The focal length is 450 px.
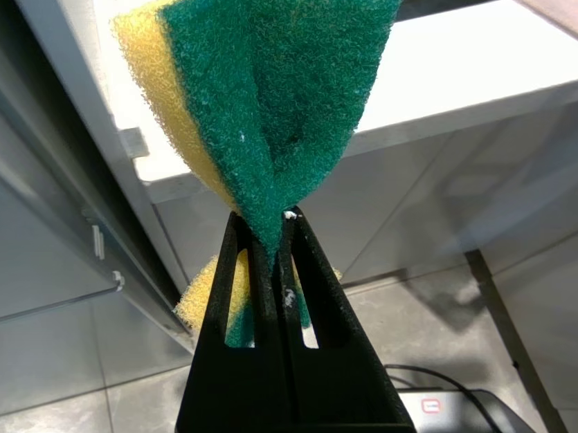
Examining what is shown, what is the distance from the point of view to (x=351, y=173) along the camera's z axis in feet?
1.608

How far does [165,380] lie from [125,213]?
0.784 meters

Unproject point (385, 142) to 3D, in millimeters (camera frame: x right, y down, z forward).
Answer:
(79, -63, 396)

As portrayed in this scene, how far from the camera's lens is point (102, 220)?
35.7 cm

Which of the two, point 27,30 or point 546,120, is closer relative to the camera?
point 27,30

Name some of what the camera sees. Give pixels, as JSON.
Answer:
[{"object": "green-and-yellow sponge", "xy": [264, 104]}]

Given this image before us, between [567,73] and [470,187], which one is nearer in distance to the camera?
[567,73]

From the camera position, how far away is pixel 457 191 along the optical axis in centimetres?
65.6

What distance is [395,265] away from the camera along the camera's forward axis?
1.045m

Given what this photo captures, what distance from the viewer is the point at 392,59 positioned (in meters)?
0.399

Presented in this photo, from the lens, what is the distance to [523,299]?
103.7 centimetres

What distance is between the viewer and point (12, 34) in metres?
0.211

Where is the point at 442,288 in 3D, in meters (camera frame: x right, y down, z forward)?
(0.382, 0.183, 1.185)

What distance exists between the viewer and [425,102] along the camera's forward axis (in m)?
0.381

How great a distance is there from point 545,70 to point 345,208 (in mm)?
257

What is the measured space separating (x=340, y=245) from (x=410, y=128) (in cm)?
37.6

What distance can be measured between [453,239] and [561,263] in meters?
0.190

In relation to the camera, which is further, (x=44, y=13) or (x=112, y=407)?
(x=112, y=407)
